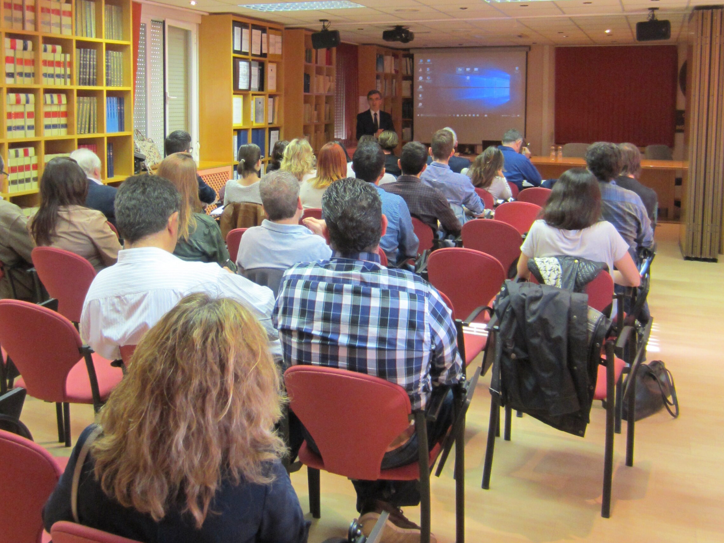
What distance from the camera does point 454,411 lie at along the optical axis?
2.30 metres

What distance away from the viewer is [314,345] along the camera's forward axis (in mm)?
2089

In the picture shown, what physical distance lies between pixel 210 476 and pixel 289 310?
0.98 meters

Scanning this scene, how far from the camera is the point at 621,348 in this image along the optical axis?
2772 mm

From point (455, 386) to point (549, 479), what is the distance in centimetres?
103

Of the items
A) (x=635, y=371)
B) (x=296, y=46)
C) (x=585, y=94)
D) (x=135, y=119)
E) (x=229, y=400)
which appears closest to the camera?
(x=229, y=400)

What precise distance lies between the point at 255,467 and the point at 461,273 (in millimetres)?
2590

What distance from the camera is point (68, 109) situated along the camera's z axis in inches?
243

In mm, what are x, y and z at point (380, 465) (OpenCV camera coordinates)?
(57, 588, 2155)

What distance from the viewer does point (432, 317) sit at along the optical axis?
2.05m

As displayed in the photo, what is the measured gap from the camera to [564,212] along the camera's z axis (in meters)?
3.34

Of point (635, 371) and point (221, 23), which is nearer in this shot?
point (635, 371)

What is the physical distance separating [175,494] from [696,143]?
7662mm

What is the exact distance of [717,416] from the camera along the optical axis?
367 cm

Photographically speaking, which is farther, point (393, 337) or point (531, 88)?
point (531, 88)

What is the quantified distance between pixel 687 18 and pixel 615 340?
7.36 m

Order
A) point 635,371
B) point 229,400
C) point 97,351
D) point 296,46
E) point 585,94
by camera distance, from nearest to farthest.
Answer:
point 229,400 < point 97,351 < point 635,371 < point 296,46 < point 585,94

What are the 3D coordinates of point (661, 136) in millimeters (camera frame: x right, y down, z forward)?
(5325, -2404, 12687)

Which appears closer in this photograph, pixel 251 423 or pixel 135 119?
pixel 251 423

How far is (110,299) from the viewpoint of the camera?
2.29m

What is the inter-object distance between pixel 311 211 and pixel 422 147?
86 centimetres

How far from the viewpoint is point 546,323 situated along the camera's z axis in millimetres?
2512

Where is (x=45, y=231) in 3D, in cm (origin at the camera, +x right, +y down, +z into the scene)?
(-160, -20, 357)
